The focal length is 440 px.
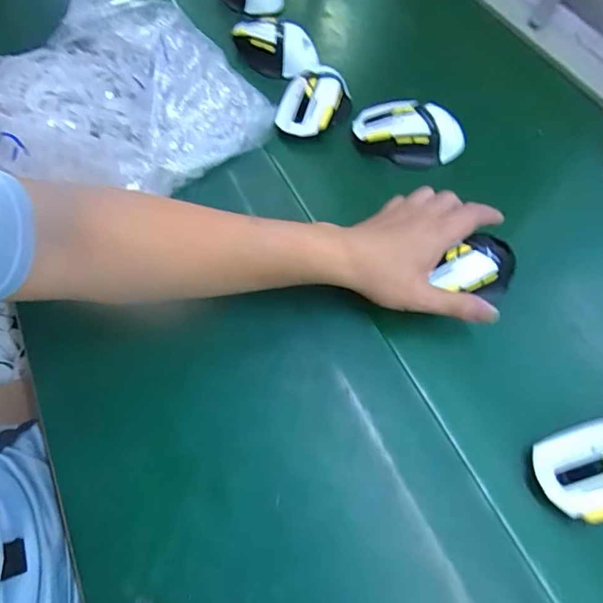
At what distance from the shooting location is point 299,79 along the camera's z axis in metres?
0.534

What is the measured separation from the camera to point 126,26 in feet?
1.884

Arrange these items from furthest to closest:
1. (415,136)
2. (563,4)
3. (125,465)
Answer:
(563,4)
(415,136)
(125,465)

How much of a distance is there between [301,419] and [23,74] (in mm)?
537

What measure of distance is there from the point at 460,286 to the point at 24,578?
0.416 metres

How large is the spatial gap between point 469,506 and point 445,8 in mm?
664

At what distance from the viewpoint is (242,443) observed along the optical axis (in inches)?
13.32

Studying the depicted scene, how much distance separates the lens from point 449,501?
0.329 meters

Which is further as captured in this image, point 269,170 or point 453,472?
point 269,170

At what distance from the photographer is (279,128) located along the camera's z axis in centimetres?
52.2

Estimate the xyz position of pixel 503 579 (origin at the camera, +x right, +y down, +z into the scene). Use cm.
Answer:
(14.3, 20.0, 29.8)

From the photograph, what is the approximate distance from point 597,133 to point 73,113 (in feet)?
1.952

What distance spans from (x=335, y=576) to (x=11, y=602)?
0.230m

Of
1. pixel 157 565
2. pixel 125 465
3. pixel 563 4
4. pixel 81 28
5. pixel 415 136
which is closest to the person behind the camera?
pixel 157 565

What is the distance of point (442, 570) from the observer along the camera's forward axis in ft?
0.979

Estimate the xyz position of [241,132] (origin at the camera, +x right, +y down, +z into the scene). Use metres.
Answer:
(-0.068, -0.179, 0.496)

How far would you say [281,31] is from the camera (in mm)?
581

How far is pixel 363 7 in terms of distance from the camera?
0.716 m

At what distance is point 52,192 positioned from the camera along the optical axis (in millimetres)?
306

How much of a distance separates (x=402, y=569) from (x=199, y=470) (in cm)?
16.7

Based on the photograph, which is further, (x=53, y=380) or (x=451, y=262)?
(x=451, y=262)

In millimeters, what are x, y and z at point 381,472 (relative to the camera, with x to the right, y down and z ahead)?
(62, 137, 334)
